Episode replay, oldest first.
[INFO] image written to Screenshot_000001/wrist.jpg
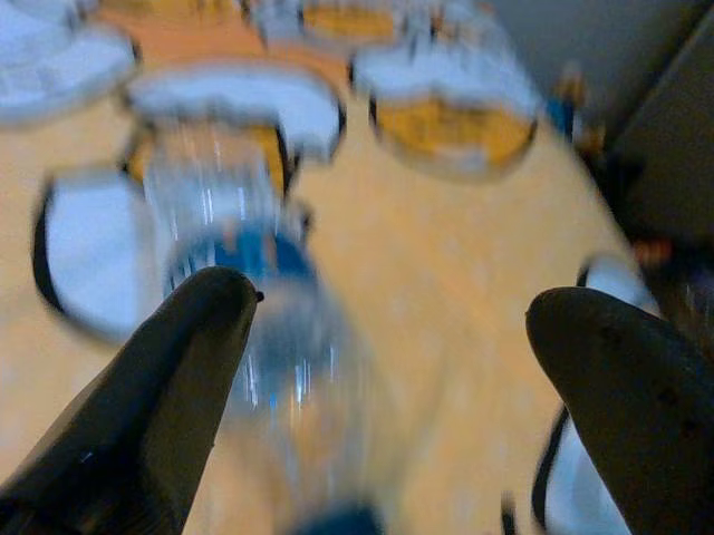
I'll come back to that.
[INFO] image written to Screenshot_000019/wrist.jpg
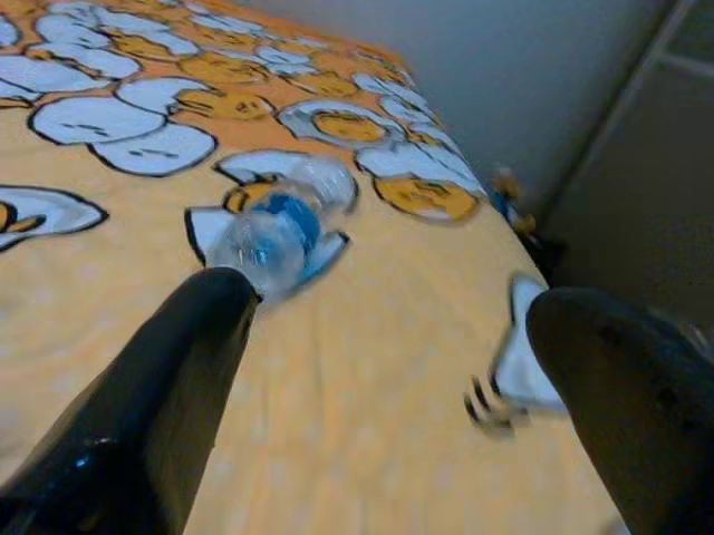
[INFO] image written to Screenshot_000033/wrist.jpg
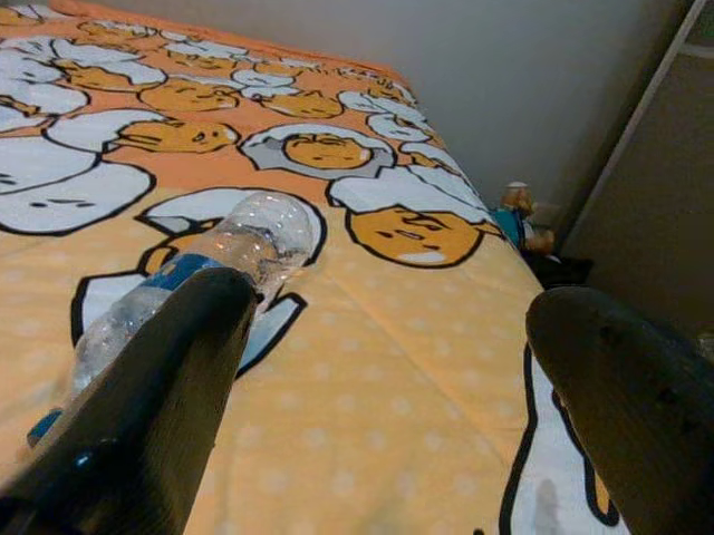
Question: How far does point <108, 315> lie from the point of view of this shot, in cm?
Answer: Looks like 22.9 cm.

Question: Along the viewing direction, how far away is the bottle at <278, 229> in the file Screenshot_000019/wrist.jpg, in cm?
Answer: The bottle at <278, 229> in the file Screenshot_000019/wrist.jpg sits about 32.2 cm away.

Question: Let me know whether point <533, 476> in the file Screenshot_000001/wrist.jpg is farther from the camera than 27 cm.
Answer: No

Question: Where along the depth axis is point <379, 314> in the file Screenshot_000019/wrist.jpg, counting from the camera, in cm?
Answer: 33.7 cm, roughly.

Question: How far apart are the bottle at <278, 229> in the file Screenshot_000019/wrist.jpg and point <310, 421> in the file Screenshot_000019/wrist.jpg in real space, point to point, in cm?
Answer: That's roughly 13.5 cm.

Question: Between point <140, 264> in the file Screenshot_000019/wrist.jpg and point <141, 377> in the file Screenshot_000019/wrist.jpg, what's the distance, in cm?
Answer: Best guess: 28.3 cm.

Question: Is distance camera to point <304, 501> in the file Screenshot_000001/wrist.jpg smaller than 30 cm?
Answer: Yes

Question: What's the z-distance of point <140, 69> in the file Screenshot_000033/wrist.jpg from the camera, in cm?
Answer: 73.8 cm from the camera.

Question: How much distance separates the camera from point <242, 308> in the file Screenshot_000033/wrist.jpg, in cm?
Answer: 9.6 cm, roughly.

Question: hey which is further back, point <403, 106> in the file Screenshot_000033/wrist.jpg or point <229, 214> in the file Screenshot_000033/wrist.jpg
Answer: It would be point <403, 106> in the file Screenshot_000033/wrist.jpg.

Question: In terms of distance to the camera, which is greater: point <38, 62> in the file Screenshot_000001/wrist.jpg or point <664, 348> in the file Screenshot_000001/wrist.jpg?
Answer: The farther one is point <38, 62> in the file Screenshot_000001/wrist.jpg.

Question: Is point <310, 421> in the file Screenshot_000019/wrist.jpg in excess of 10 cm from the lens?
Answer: Yes

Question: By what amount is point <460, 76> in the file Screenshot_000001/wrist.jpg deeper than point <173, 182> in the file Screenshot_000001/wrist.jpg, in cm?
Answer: Looks like 18.3 cm.

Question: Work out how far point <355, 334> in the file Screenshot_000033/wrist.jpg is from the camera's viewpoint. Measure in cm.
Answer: It's roughly 29.1 cm from the lens.

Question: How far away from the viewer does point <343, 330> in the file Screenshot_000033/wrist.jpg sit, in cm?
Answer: The camera is 29.3 cm from point <343, 330> in the file Screenshot_000033/wrist.jpg.

